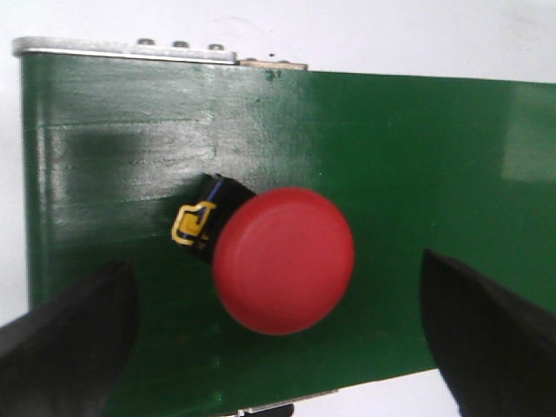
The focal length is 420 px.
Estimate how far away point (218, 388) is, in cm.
18.3
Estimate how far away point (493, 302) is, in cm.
8.0
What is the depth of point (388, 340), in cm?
21.1
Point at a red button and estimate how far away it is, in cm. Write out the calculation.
Position in the image: (282, 262)
Edges: (230, 314), (336, 207)
Size in the image = √((336 - 230)² + (314 - 207)²) = 151 px
Real size ≈ 4.9 cm
Distance from the camera = focal length × real size / size in the image = 420 × 4.9 / 151 = 13.6 cm
